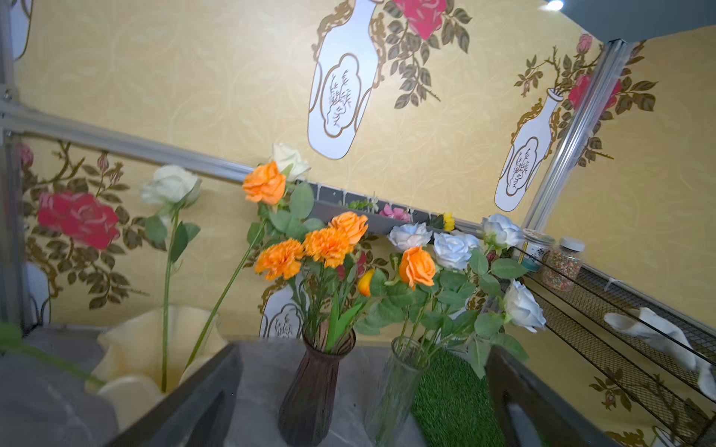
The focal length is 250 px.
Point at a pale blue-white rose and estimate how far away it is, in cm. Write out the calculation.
Location: (523, 309)
Edges: (508, 316), (534, 299)
Size in pixels = √((534 - 508)² + (316 - 299)²) = 31 px
Actual size ≈ 4.7 cm
Depth = focal length · actual size / size in pixels = 250 · 4.7 / 31 = 37.9 cm
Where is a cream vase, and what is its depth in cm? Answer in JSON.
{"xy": [130, 365], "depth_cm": 33.5}
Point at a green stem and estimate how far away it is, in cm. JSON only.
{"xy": [259, 231], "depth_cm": 43.3}
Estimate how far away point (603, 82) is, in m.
0.675
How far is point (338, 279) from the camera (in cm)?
43.7
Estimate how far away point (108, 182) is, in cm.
49.0
